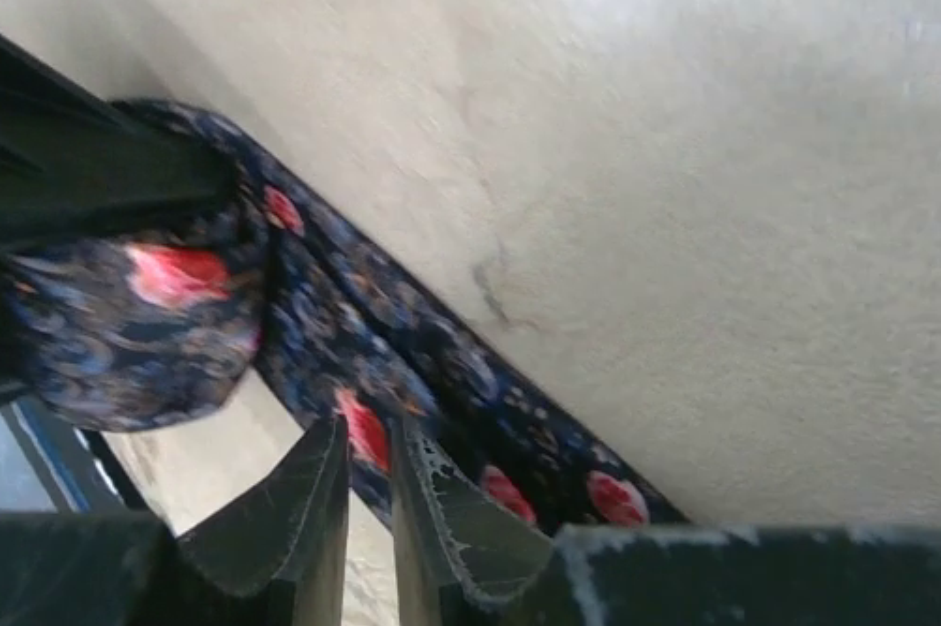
With the gripper as reference, the fabric located at [259, 287] sits to the left.
Seen from the camera, the fabric located at [259, 287] lies at a depth of eighteen centimetres.
